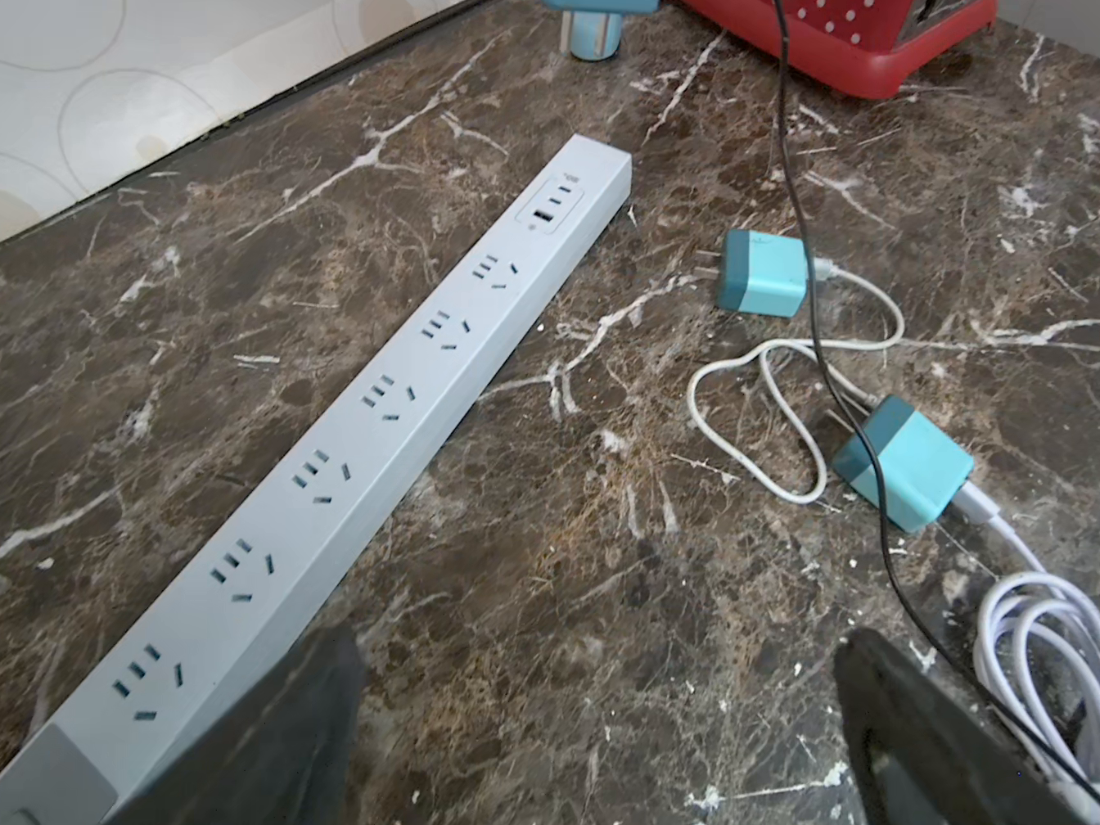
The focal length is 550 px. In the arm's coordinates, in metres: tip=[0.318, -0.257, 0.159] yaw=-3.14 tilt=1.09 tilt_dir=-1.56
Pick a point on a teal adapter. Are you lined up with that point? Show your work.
Teal adapter: pixel (760, 264)
Going straight down, the gripper lands at: (597, 715)
Gap right in the picture ≈ 0.092 m
Gap up in the picture ≈ 0.196 m
Picture right, in the arm's axes = (cos(yaw), sin(yaw)) = (cos(-3.14), sin(-3.14)) = (-1.000, -0.002)
Picture up, in the arm's axes = (-sin(yaw), cos(yaw)) = (0.002, -1.000)
Move = gap right × picture right + gap up × picture up = 0.092 × (-1.000, -0.002) + 0.196 × (0.002, -1.000) = (-0.092, -0.196) m
Goal = tip + move = (0.318, -0.257) + (-0.092, -0.196) = (0.226, -0.453) m
Distance to move = √((-0.092)² + (-0.196)²) = 0.217 m
Lined up (within 0.02 m)? 0.217 ≥ 0.02, so no
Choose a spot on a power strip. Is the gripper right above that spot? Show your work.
Power strip: pixel (226, 619)
Going straight down, the gripper lands at: (597, 715)
Gap right in the picture ≈ -0.140 m
Gap up in the picture ≈ 0.027 m
Picture right, in the arm's axes = (cos(yaw), sin(yaw)) = (cos(-3.14), sin(-3.14)) = (-1.000, -0.002)
Picture up, in the arm's axes = (-sin(yaw), cos(yaw)) = (0.002, -1.000)
Move = gap right × picture right + gap up × picture up = -0.140 × (-1.000, -0.002) + 0.027 × (0.002, -1.000) = (0.140, -0.027) m
Goal = tip + move = (0.318, -0.257) + (0.140, -0.027) = (0.458, -0.284) m
Distance to move = √(0.140² + (-0.027)²) = 0.143 m
Lined up (within 0.02 m)? 0.143 ≥ 0.02, so no
